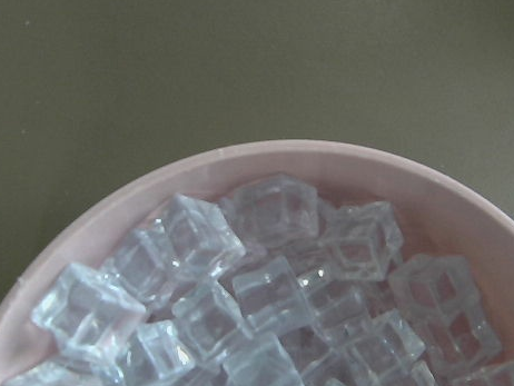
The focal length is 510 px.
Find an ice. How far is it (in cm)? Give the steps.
Pixel: (90, 315)
Edge pixels: (50, 289), (124, 344)
Size in pixels = √((124 - 50)² + (344 - 289)²) = 92 px
Physical size ≈ 2.8 cm
Distance = focal length × physical size / size in pixels = 510 × 2.8 / 92 = 15.5 cm
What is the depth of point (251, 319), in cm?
19.0
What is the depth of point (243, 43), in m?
0.257
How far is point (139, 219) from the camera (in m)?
0.168
